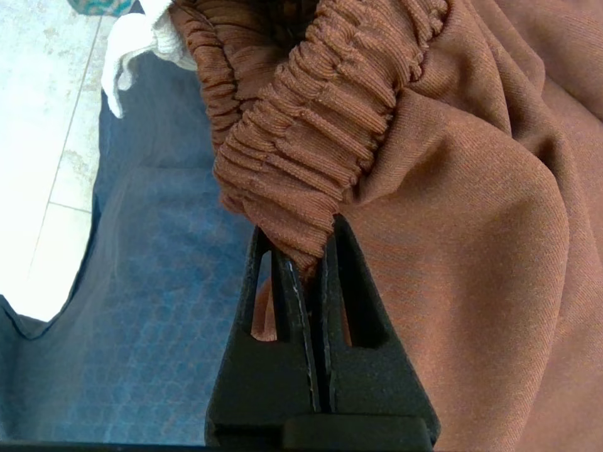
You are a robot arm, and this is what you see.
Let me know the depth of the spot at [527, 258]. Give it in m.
0.121 meters
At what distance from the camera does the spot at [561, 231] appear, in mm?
119 millimeters
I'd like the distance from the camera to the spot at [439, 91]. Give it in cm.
12.4 centimeters
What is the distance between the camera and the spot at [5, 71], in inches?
21.9 inches
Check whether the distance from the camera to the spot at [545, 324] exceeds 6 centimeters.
Yep
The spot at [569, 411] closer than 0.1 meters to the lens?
Nope
